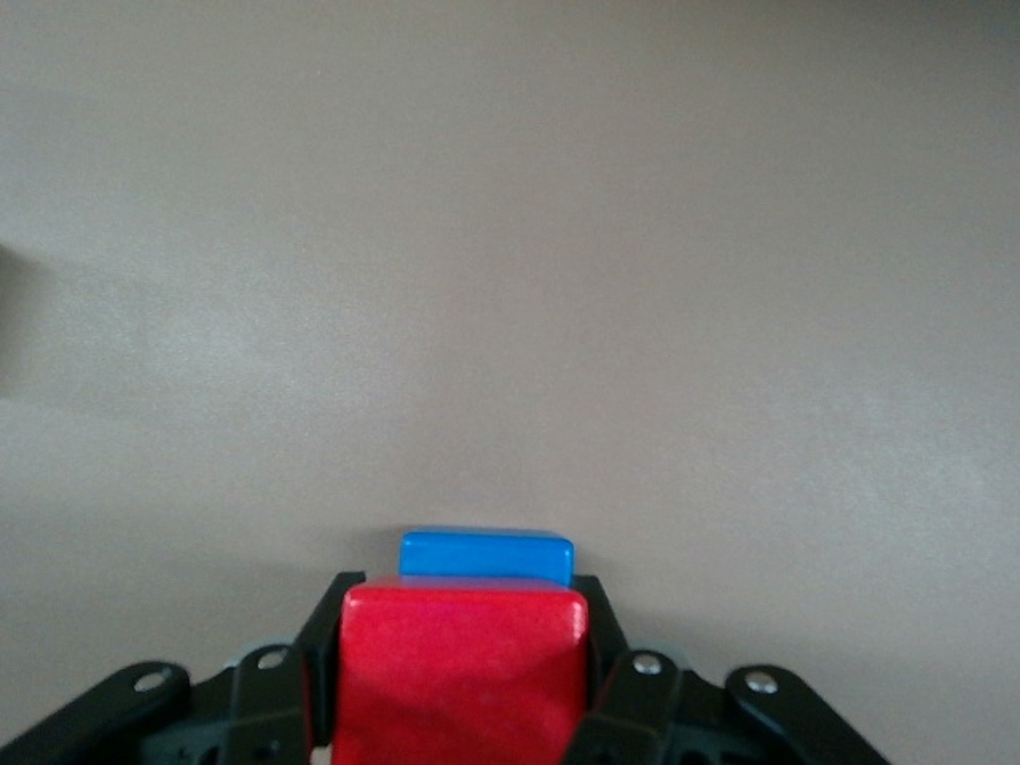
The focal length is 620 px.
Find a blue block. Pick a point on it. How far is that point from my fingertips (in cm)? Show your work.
Where the fingertips would meet: pixel (473, 609), depth ≈ 16.4 cm
Blue block: pixel (486, 557), depth ≈ 17.4 cm
Ahead = object depth − fingertip depth = 17.4 − 16.4 = 1.0 cm
Right of the fingertips ≈ 0.3 cm
Down from the fingertips ≈ -1.1 cm
Total distance = √(ahead² + right² + down²) = √(1.0² + 0.3² + (-1.1)²) = 1.5 cm
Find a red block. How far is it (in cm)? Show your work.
Pixel: (461, 671)
Edges: (338, 674), (585, 674)
Size in the image = 585 − 338 = 247 px
Real size ≈ 5.0 cm
Depth = focal length × real size / size in the image = 620 × 5.0 / 247 = 12.6 cm
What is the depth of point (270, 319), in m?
0.229
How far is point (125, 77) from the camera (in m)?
0.242
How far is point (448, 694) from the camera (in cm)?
12.3
